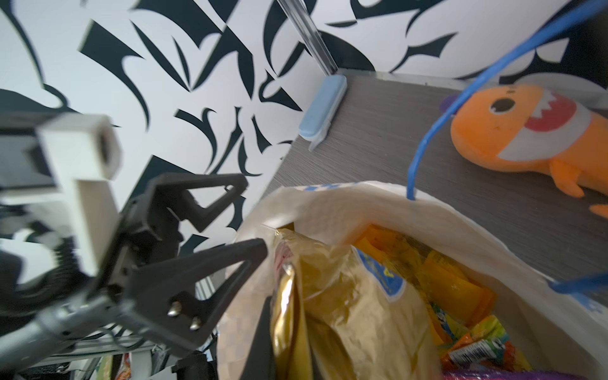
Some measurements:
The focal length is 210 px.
How far is it from point column 367, row 124 over to point column 474, row 23?
[1] 98.7 cm
[2] 23.1 cm
[3] 60.8 cm
[4] 37.5 cm
2
From the camera's point of view, is point column 474, row 23 more than 20 cm away?
[1] Yes
[2] No
1
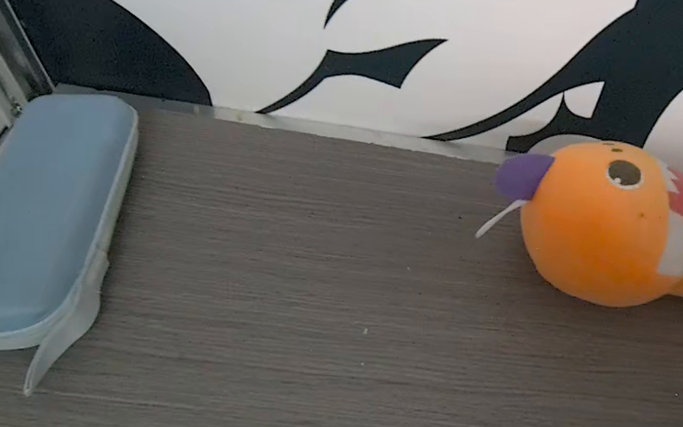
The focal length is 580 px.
How far is it from point column 52, row 82 over to point column 52, row 217?
[1] 9.7 cm
[2] 19.1 cm
2
From the camera's point of view, is point column 661, row 91 more than 100 cm away?
[1] No
[2] Yes
1
